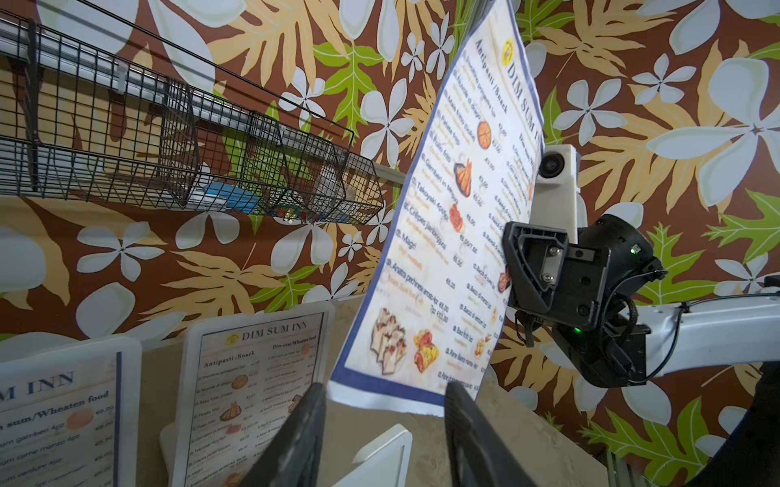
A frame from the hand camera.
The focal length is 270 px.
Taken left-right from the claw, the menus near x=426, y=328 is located 19mm to the right.
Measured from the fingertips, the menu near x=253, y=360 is 264mm away.
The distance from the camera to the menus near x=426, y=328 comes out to 136mm.
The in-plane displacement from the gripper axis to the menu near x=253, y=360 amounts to 149mm to the left and 158mm down.
